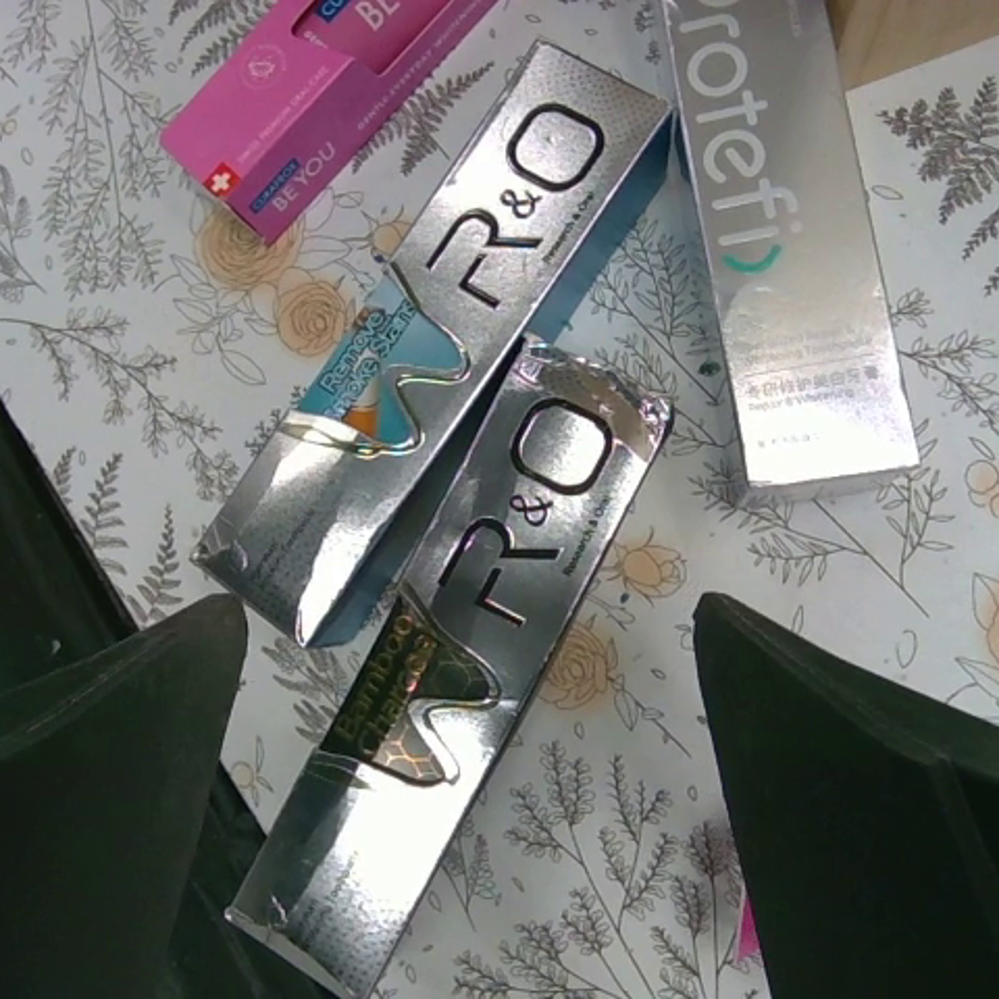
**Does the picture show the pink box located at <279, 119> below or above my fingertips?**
above

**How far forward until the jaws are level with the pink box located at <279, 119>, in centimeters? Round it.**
18

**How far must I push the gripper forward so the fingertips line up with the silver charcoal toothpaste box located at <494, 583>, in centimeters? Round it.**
4

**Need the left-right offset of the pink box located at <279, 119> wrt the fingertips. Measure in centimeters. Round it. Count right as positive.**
-6

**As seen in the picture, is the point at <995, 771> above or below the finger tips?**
below

